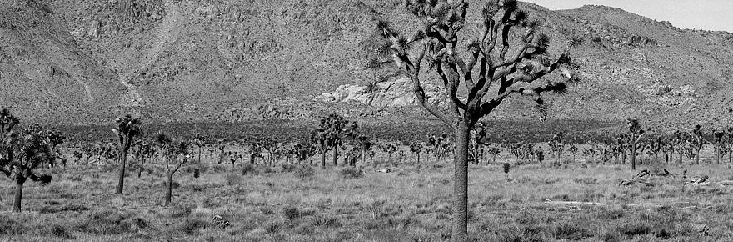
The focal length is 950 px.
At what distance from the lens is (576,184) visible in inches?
1919

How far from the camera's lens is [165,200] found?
40350 mm

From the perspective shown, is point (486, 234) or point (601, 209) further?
point (601, 209)

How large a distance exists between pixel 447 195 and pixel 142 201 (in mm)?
13222

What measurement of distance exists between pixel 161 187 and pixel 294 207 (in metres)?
21.2

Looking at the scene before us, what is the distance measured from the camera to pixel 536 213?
31.6m

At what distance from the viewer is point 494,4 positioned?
23847mm

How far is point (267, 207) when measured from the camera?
35.3 m

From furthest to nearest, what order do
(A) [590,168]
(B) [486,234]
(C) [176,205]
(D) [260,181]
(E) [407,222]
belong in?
(A) [590,168] → (D) [260,181] → (C) [176,205] → (E) [407,222] → (B) [486,234]

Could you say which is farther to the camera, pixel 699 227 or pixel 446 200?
pixel 446 200

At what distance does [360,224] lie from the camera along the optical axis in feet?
94.2

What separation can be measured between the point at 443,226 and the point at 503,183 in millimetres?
24259

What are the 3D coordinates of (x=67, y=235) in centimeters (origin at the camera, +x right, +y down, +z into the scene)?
(-769, 296, 2559)

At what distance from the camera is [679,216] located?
2868 centimetres

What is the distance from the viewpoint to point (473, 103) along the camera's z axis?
24.2m

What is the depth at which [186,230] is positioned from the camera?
2728 centimetres

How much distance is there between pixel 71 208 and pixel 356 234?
17.0 m

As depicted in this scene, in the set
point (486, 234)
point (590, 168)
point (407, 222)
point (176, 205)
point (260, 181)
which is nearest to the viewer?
point (486, 234)

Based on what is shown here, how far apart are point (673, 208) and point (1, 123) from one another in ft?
134

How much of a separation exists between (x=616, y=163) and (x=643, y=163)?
2272 mm

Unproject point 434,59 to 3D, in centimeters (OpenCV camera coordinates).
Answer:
(173, -155, 2397)

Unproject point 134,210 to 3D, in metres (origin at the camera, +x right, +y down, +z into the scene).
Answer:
(-8.43, 3.27, 35.88)

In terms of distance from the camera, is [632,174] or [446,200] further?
[632,174]
